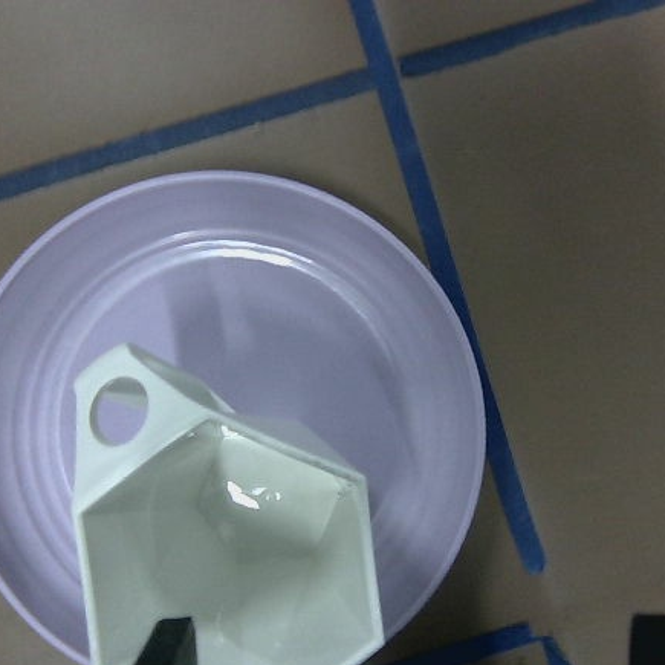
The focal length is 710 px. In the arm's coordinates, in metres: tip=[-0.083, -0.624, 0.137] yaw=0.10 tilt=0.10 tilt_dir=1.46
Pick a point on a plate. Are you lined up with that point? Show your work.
Plate: pixel (251, 278)
Where the gripper would land: (386, 508)
Error right in the picture: about -0.053 m
Error up in the picture: about 0.093 m
Picture right, in the arm's axes = (cos(yaw), sin(yaw)) = (cos(0.10), sin(0.10)) = (0.995, 0.100)
Picture up, in the arm's axes = (-sin(yaw), cos(yaw)) = (-0.100, 0.995)
Move = error right * picture right + error up * picture up = -0.053 * (0.995, 0.100) + 0.093 * (-0.100, 0.995) = (-0.062, 0.087) m
Target = tip + move = (-0.083, -0.624) + (-0.062, 0.087) = (-0.145, -0.537) m
Distance to move = sqrt((-0.062)^2 + 0.087^2) = 0.107 m
Lined up (within 0.02 m)? 0.107 >= 0.02, so no
